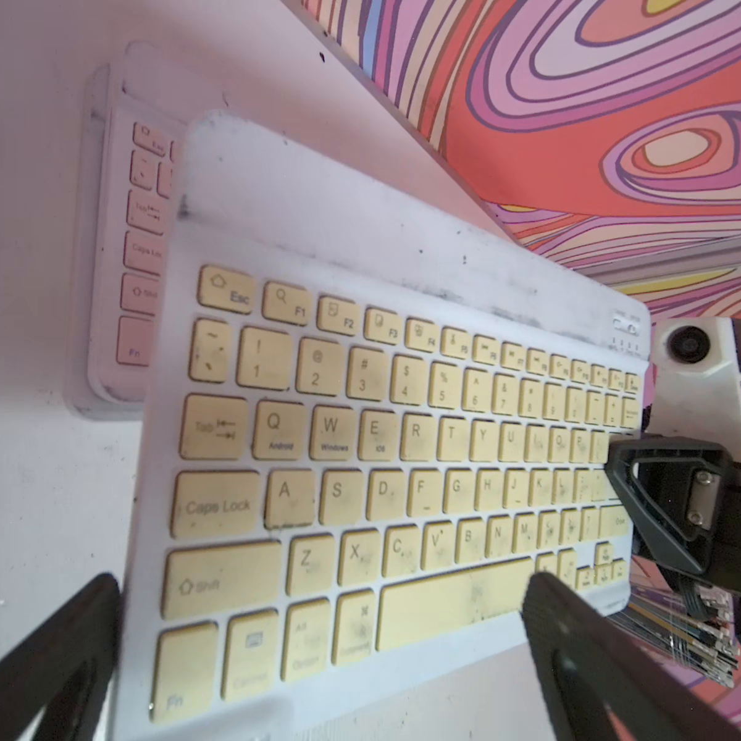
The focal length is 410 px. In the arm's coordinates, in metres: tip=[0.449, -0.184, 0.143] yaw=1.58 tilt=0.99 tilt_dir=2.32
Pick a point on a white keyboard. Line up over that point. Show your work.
White keyboard: at (376, 430)
Spot straight below the gripper: (257, 574)
Error right in the image ~ 0.038 m
Error up in the image ~ 0.035 m
Image right, in the arm's axes = (cos(yaw), sin(yaw)) = (cos(1.58), sin(1.58)) = (-0.009, 1.000)
Image up, in the arm's axes = (-sin(yaw), cos(yaw)) = (-1.000, -0.009)
Move = error right * image right + error up * image up = 0.038 * (-0.009, 1.000) + 0.035 * (-1.000, -0.009) = (-0.035, 0.038) m
New position = tip + move = (0.449, -0.184) + (-0.035, 0.038) = (0.414, -0.146) m
Distance to move = sqrt((-0.035)**2 + 0.038**2) = 0.052 m
Already lined up (within 0.02 m)? 0.052 >= 0.02, so no
